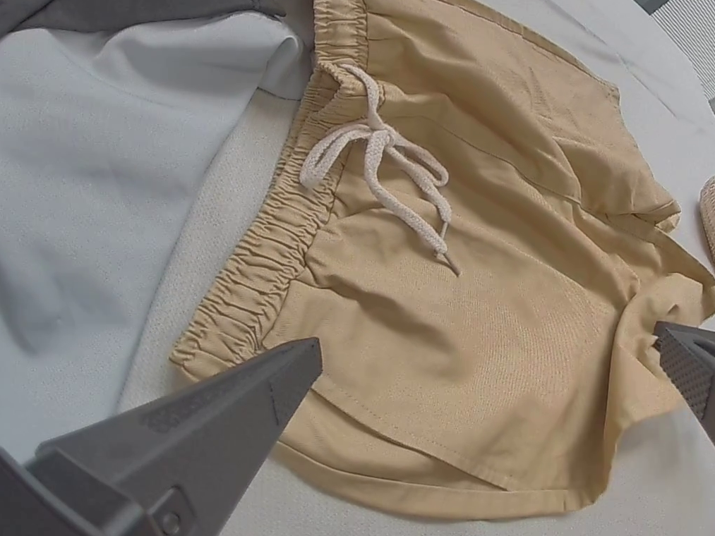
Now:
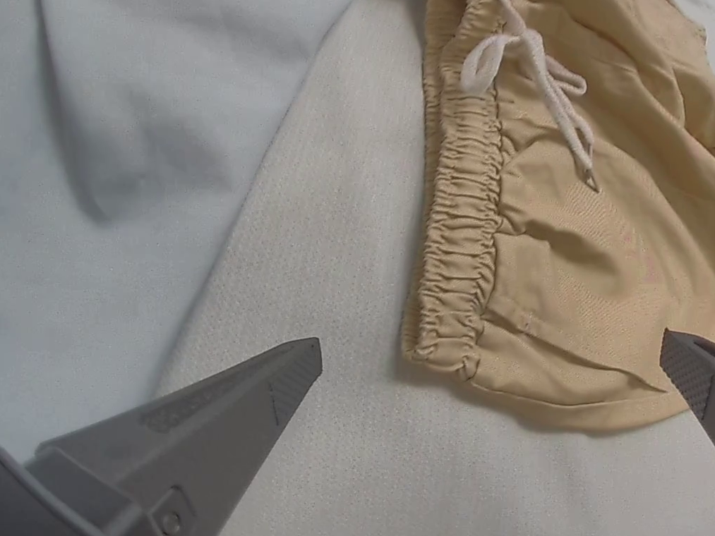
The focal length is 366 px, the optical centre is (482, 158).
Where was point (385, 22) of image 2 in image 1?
[268, 140]
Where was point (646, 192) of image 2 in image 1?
[541, 273]
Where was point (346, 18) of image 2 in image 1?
[228, 145]
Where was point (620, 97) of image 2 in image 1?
[496, 184]
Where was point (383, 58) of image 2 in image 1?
[263, 183]
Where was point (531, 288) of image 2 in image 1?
[408, 389]
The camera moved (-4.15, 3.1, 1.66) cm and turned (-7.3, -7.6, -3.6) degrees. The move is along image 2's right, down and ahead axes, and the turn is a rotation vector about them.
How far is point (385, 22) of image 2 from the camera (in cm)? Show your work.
In image 1: (268, 140)
Lens distortion: too large to triangulate
Depth ≈ 17.4 cm
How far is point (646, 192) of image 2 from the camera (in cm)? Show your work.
In image 1: (541, 273)
Lens distortion: too large to triangulate
Depth ≈ 24.3 cm
